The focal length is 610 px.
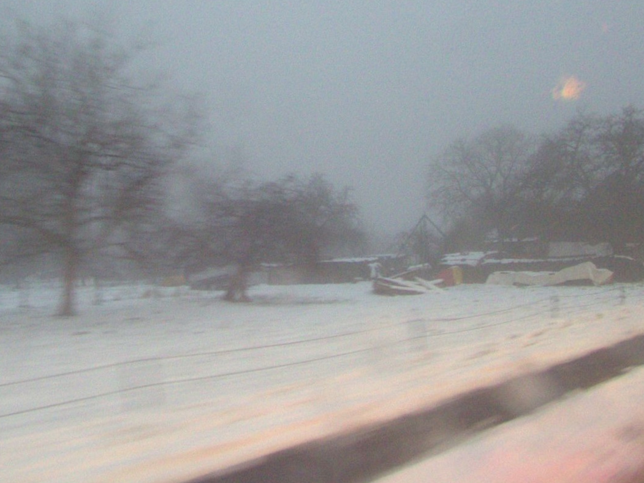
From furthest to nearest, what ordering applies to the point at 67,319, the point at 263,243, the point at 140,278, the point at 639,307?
the point at 263,243, the point at 140,278, the point at 67,319, the point at 639,307

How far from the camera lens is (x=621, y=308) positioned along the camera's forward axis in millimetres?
12854

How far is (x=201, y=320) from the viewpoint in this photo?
15466 mm

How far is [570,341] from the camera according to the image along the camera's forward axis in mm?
8477

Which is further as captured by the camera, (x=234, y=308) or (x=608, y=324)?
(x=234, y=308)

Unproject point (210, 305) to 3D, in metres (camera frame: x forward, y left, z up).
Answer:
(20.94, 3.90, -2.15)

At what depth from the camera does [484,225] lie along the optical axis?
47.2 metres

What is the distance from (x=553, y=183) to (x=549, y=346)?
30.9 m

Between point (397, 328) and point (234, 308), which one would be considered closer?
point (397, 328)

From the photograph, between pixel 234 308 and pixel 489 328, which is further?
pixel 234 308

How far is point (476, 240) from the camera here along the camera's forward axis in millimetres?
52966

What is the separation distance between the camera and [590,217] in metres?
39.8

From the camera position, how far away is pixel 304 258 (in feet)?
75.1

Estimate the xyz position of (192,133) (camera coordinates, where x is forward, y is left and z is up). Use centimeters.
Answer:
(1736, 379, 303)

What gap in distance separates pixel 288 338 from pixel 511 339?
333 centimetres

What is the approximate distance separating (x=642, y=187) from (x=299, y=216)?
1926 centimetres

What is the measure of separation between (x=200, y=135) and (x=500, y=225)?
28.8 meters

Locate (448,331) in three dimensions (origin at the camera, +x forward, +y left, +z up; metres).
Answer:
(9.76, -1.86, -1.32)

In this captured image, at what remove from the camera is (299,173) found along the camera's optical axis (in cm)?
2518

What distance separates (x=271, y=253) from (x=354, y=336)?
18.0 m

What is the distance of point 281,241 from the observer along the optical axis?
23.5m

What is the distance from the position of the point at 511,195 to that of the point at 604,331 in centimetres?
2848

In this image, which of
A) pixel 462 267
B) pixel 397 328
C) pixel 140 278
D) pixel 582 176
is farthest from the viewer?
pixel 582 176
